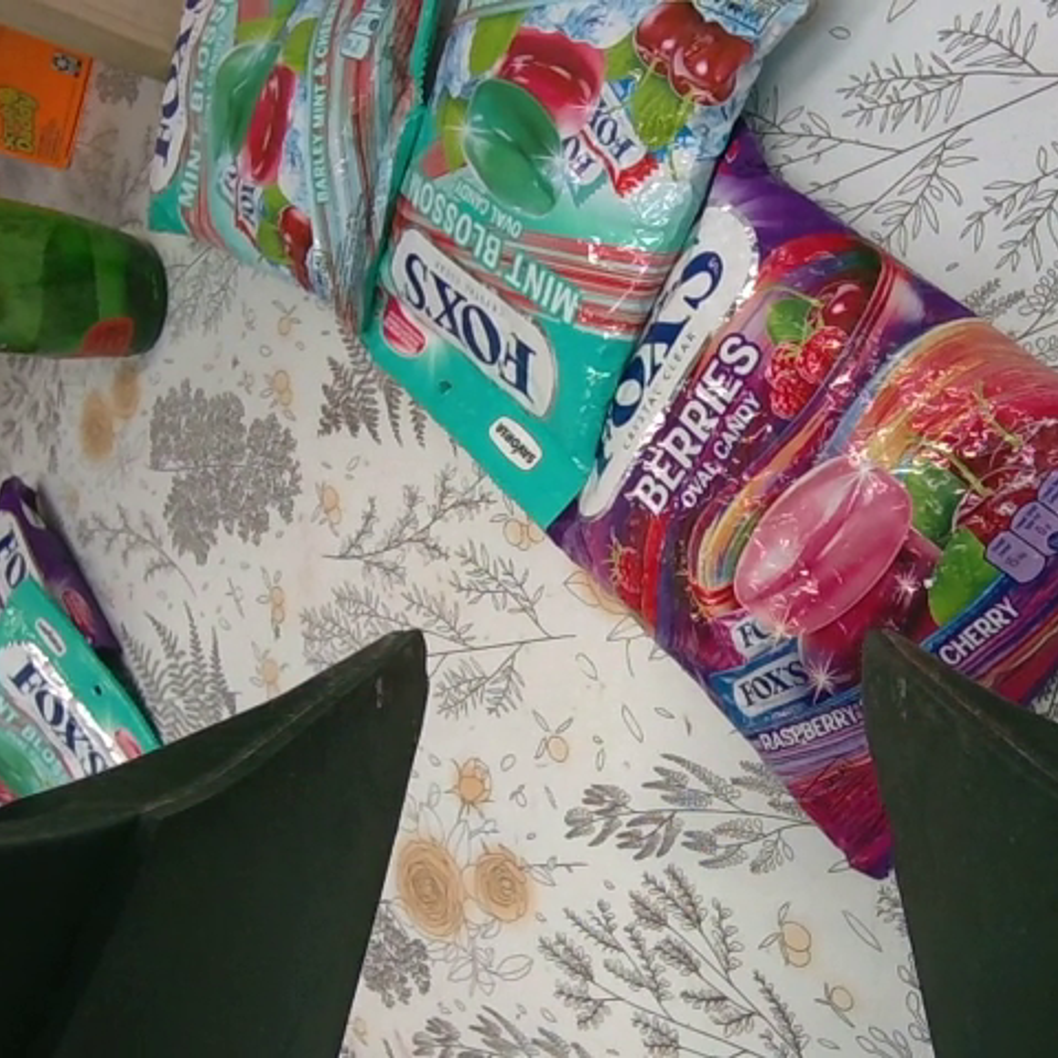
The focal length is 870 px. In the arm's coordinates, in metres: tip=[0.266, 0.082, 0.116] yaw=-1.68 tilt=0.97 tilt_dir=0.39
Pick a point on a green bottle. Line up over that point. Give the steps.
Green bottle: pixel (42, 274)
Where the gripper would land: (821, 602)
Error right in the picture ~ -0.356 m
Error up in the picture ~ 0.122 m
Picture right, in the arm's axes = (cos(yaw), sin(yaw)) = (cos(-1.68), sin(-1.68)) = (-0.109, -0.994)
Picture up, in the arm's axes = (-sin(yaw), cos(yaw)) = (0.994, -0.109)
Move = error right * picture right + error up * picture up = -0.356 * (-0.109, -0.994) + 0.122 * (0.994, -0.109) = (0.160, 0.341) m
Goal = tip + move = (0.266, 0.082) + (0.160, 0.341) = (0.426, 0.423) m
Distance to move = sqrt(0.160**2 + 0.341**2) = 0.377 m
Lined up before moving (within 0.02 m)? 0.377 >= 0.02, so no
